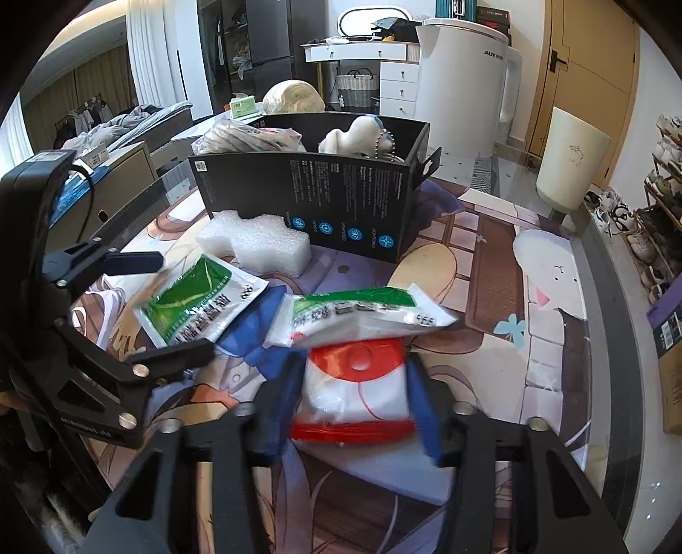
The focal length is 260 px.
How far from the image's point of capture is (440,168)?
294 mm

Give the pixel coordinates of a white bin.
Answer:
(571,166)

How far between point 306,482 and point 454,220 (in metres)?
0.224

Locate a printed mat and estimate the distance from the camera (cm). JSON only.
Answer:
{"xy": [490, 264], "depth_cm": 18.1}

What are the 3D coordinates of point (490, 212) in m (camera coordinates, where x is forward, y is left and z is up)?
(0.228, -0.137, 0.084)

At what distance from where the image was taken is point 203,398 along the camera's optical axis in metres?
0.120

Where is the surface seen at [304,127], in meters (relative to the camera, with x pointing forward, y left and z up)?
(0.228, 0.052, 0.174)

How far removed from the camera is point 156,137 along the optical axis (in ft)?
3.727

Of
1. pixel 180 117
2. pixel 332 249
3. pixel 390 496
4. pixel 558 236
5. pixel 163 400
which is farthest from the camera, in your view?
pixel 180 117

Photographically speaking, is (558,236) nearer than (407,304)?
No

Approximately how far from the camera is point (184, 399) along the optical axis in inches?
4.63

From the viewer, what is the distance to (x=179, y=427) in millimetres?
61

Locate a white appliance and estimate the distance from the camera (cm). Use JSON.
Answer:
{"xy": [465, 85], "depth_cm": 24.9}

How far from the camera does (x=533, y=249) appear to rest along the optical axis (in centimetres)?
19.5

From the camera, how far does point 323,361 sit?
0.364 ft

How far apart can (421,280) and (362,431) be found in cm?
10.6

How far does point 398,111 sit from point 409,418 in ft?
6.898

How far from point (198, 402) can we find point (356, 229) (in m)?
0.144

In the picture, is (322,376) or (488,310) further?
(488,310)

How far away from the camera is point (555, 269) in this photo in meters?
0.180
